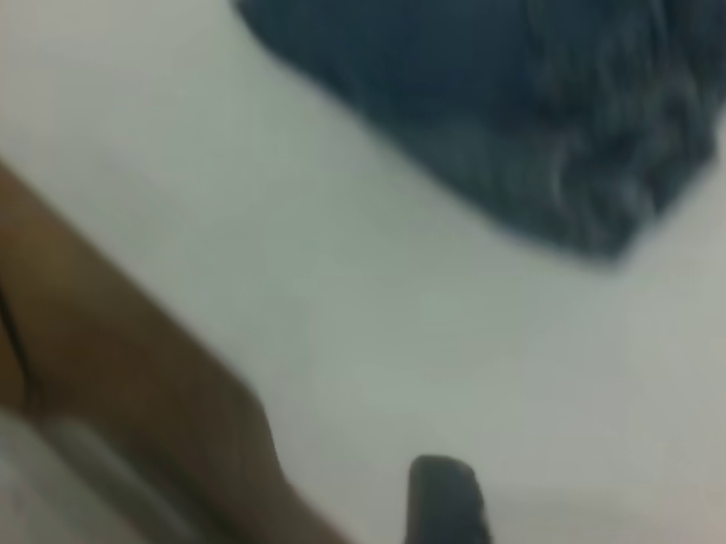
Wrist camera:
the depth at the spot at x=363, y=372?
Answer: 51.5 cm or so.
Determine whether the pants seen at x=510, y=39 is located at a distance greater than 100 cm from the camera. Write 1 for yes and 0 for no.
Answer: 0
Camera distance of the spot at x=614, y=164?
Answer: About 47.3 cm from the camera.
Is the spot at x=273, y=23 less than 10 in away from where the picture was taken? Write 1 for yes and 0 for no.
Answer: 0
